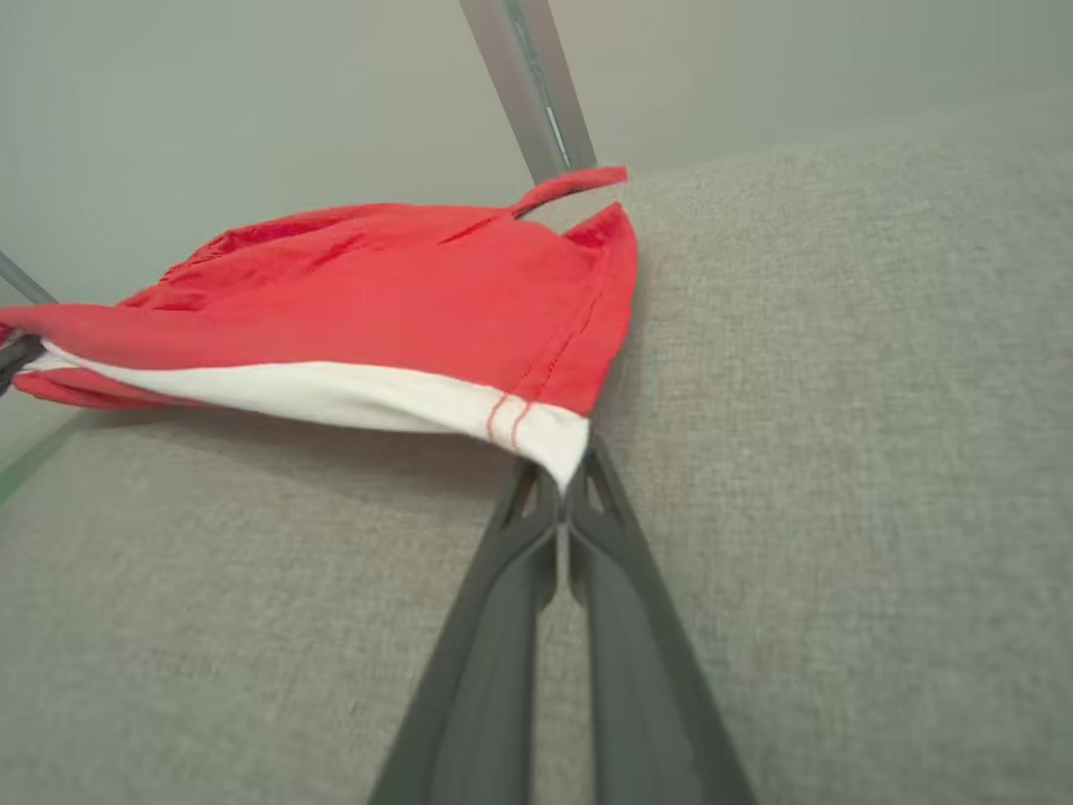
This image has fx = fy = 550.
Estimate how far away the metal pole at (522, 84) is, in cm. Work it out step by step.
Actual size ~ 6.6 cm
Endpoints: (496, 93), (568, 70)
Size in the image = sqrt((568 - 496)**2 + (93 - 70)**2) = 76 px
Distance from the camera = focal length * actual size / size in the image = 550 * 6.6 / 76 = 47.8 cm
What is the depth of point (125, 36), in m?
0.502
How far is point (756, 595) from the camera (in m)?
0.104
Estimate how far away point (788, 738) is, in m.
0.088
